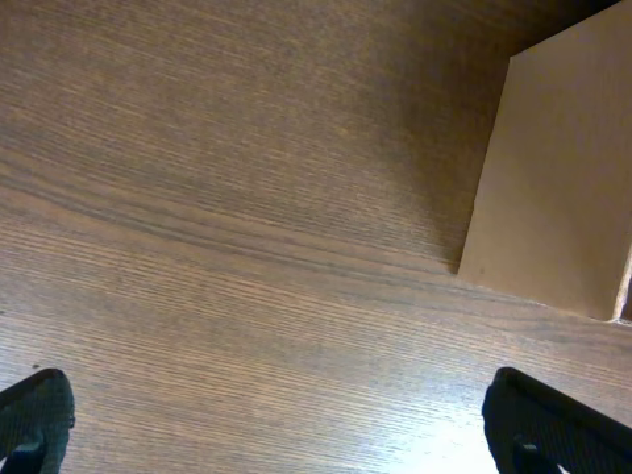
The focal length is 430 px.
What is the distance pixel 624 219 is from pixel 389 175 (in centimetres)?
11.3

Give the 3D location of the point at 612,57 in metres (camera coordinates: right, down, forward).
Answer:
(0.124, -0.076, 0.187)

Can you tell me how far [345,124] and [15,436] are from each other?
0.206 m

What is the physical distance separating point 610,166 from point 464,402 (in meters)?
0.161

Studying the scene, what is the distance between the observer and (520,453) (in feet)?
0.281

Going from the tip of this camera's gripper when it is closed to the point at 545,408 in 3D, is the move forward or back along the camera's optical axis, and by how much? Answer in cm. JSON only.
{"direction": "back", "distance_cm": 1.7}

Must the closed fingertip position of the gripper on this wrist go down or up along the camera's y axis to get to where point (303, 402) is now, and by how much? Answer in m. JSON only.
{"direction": "down", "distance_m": 0.062}

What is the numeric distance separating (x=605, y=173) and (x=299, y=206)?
138mm

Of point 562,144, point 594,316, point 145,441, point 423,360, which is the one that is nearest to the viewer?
point 594,316

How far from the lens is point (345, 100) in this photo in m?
0.238

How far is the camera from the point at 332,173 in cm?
24.0

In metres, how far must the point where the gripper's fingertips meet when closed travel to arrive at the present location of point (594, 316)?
0.133

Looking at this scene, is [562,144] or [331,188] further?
[331,188]

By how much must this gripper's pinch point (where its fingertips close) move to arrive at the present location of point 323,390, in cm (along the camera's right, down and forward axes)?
(1.2, 5.5, 15.4)

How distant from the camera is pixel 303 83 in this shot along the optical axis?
233 millimetres

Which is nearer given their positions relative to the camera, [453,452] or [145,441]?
[145,441]

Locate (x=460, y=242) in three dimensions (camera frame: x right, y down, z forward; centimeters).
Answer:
(8.5, 0.3, 26.0)

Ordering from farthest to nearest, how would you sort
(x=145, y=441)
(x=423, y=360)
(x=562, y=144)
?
1. (x=423, y=360)
2. (x=145, y=441)
3. (x=562, y=144)

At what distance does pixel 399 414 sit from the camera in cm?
26.0

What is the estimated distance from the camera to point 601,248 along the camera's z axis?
172mm

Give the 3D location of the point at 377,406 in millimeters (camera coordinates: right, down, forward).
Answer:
(36, 101, 257)

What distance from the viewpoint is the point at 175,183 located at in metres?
0.222

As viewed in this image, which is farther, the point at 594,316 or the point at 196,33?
the point at 196,33

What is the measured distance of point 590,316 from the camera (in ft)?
0.552

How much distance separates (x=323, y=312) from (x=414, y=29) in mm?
167

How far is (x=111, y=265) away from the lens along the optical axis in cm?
21.9

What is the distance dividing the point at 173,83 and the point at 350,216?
0.119m
